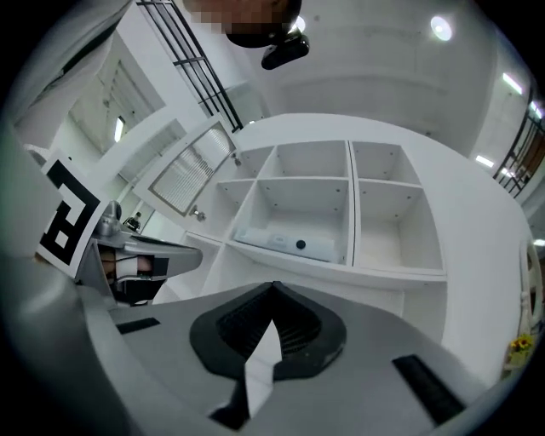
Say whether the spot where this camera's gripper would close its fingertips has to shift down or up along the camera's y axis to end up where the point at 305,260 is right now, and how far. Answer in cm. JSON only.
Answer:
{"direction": "down", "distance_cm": 5.4}

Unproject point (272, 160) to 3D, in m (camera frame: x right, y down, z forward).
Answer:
(-0.006, -0.329, 0.689)

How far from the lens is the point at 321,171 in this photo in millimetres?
773

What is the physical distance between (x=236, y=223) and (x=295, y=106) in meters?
4.963

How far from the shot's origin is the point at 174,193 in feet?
1.637

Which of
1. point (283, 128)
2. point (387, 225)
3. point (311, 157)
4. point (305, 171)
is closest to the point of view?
point (387, 225)

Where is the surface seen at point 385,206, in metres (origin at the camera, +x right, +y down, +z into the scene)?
(0.471, -0.052, 0.439)

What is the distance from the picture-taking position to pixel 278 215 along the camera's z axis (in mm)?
735

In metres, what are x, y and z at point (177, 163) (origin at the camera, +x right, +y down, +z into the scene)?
(-0.439, -0.257, 0.485)

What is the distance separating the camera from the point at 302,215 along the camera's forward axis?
681mm

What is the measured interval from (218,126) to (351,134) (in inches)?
45.92

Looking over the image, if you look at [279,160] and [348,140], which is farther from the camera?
[279,160]

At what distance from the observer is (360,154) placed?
56.6 cm

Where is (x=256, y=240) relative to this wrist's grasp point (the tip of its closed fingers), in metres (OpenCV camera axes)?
(-0.044, 0.015, 0.291)

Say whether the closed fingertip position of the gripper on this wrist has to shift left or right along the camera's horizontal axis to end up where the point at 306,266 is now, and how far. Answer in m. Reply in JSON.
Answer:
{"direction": "right", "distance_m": 0.101}

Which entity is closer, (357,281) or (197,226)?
(357,281)

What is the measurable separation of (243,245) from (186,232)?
1.188 ft

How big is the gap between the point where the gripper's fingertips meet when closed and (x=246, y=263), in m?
0.498

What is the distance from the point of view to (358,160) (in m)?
0.600

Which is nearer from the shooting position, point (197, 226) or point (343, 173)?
point (197, 226)

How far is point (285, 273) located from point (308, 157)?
661 millimetres

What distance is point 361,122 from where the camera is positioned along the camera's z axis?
43.47 inches

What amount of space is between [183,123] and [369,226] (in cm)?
215.9

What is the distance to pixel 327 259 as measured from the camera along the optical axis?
0.302m

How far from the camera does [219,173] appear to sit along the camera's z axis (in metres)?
0.706

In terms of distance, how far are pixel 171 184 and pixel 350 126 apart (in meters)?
1.664

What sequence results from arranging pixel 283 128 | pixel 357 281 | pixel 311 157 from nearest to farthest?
1. pixel 357 281
2. pixel 311 157
3. pixel 283 128
